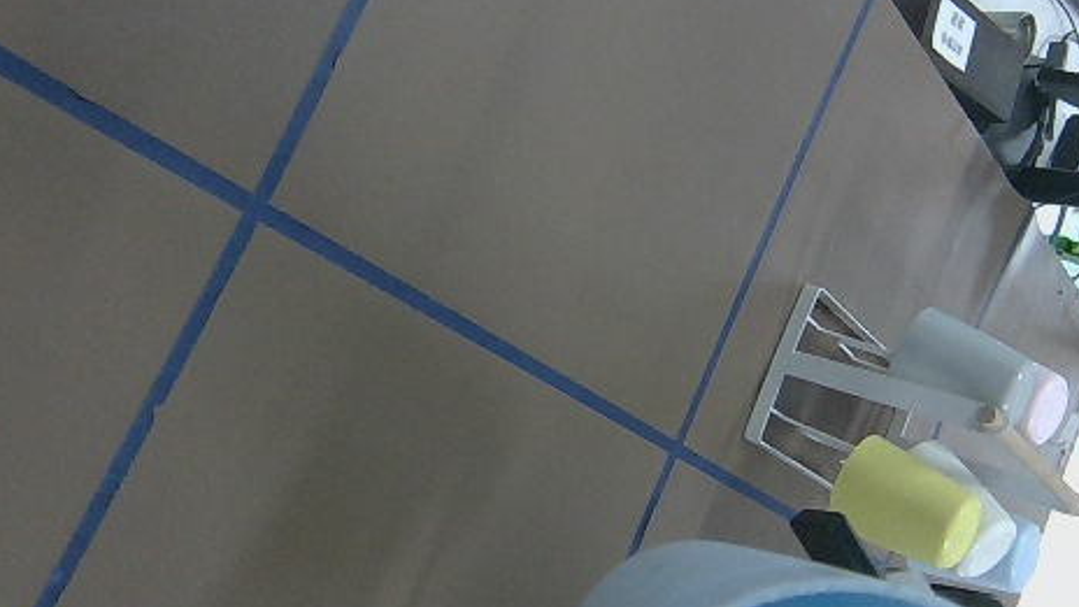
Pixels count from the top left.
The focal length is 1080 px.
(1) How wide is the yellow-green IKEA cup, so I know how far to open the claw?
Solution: 6.5 centimeters.
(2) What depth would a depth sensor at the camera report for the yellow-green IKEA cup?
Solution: 74.6 centimeters.
